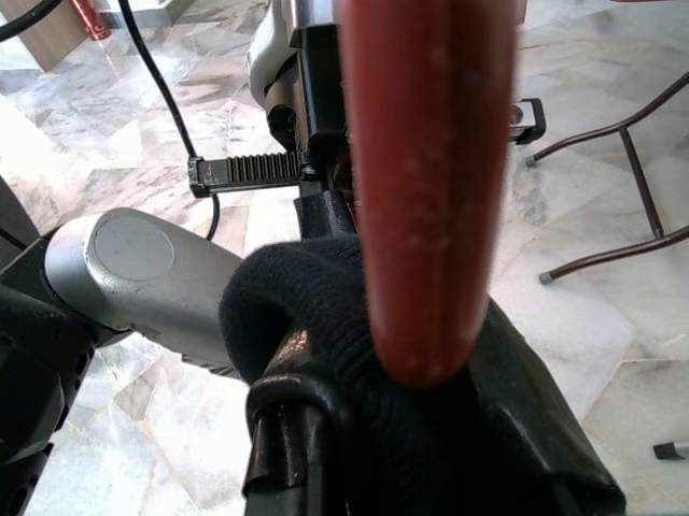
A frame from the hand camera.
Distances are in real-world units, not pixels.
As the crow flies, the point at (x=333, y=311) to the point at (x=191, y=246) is 286 mm.
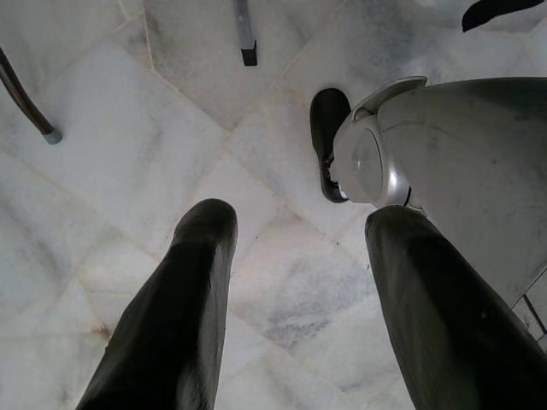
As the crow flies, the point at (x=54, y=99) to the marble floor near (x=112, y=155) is 134 mm.
